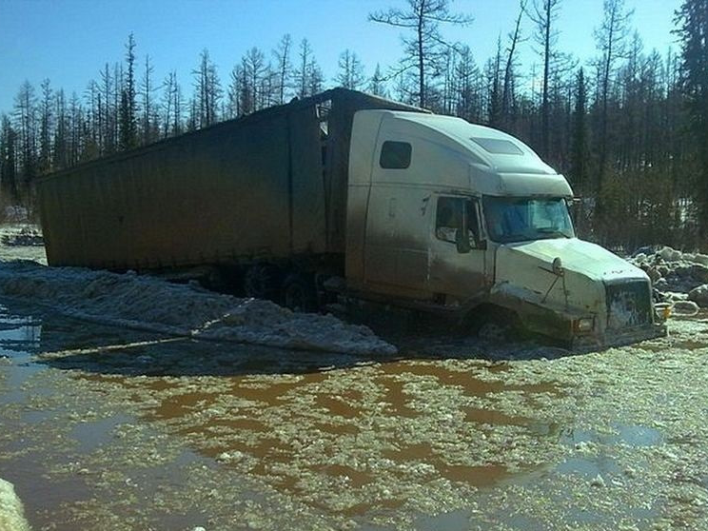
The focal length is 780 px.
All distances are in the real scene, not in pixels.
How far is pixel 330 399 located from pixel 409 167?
5.39 m

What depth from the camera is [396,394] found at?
9.10m

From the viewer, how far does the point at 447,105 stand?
75.1m

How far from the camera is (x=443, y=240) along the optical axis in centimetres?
1242

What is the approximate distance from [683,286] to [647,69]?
65810mm

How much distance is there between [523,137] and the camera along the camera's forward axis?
65.7 metres

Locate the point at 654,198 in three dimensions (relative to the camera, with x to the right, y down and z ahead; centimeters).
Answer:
(1163, -260, 3010)

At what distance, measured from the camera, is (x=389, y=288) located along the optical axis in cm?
1337

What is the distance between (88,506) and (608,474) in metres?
4.03

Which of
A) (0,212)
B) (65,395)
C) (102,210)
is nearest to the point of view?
(65,395)

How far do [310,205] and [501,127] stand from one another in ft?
132

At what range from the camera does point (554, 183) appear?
12879 mm

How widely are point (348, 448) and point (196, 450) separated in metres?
1.35

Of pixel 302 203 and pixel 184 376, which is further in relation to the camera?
pixel 302 203

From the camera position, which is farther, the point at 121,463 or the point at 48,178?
the point at 48,178

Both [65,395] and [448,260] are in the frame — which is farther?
[448,260]

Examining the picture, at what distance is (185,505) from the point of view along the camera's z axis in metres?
5.57

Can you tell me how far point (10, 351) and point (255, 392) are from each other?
188 inches

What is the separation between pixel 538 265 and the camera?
11.3m

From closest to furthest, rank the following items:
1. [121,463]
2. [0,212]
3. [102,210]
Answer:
[121,463]
[102,210]
[0,212]

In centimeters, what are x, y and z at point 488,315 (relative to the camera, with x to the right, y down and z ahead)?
(211, 78, 1221)

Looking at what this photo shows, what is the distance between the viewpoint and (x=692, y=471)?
6.36 metres

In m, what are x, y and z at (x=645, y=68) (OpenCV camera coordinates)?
(29.99, -20.30, 79.90)
